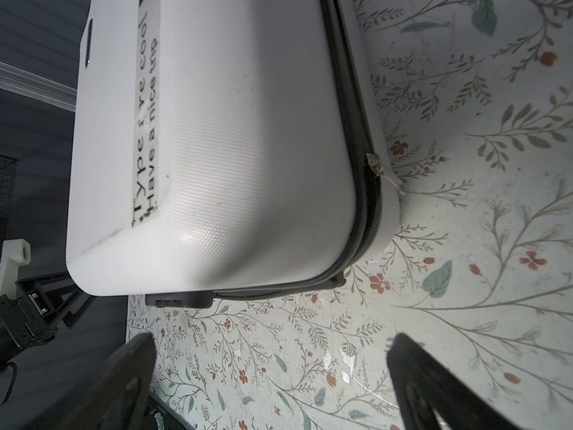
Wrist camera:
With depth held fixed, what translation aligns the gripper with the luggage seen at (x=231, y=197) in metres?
Go 0.014 m left and 0.050 m up.
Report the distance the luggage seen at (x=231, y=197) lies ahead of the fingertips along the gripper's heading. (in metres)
Close to 0.021 m.
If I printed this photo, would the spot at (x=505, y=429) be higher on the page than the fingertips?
No.
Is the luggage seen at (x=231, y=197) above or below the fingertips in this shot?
The luggage seen at (x=231, y=197) appears above the fingertips in the shot.
